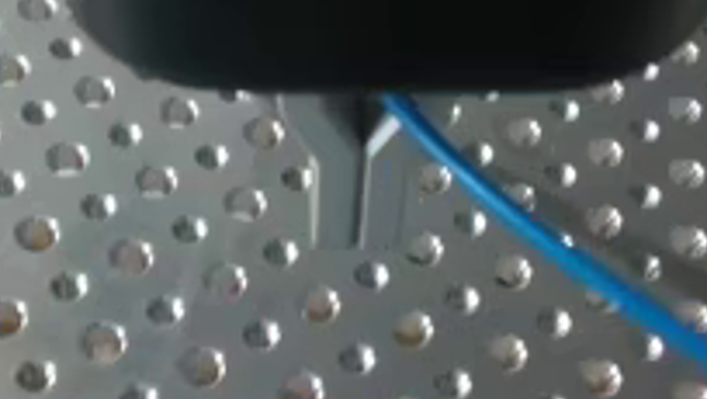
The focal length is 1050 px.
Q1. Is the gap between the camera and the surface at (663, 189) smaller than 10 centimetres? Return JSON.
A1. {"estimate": false}

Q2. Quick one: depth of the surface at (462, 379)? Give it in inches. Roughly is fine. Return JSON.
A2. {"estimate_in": 9}

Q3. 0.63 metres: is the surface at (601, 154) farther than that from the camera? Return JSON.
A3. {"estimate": false}

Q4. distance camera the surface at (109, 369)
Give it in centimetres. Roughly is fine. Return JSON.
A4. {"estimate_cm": 20}

